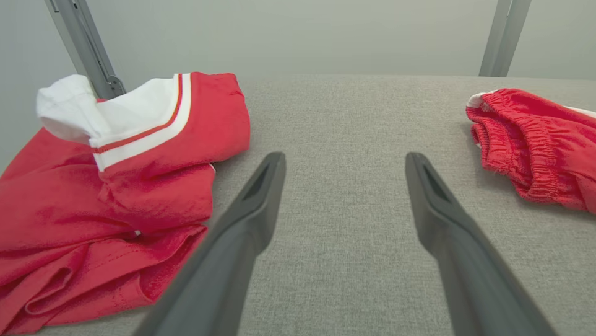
Along the camera's viewing axis, the spot at pixel (577, 239) is 0.194 metres out.
From the look of it, the shorts at (586, 160) are 0.189 metres from the camera.
The scene depth at the spot at pixel (384, 211) is 0.231 metres.
In this image, the depth of the spot at pixel (309, 144) is roughly 0.303 metres.
Of the spot at pixel (293, 90) and the spot at pixel (148, 141), the one sitting further away is the spot at pixel (293, 90).
The z-distance from the camera to the spot at pixel (200, 114) is 0.282 metres.
Relative to the camera, the spot at pixel (559, 97) sits at a depth of 0.343 metres.
distance from the spot at pixel (384, 211) to the spot at pixel (559, 97) is roughly 0.316 metres
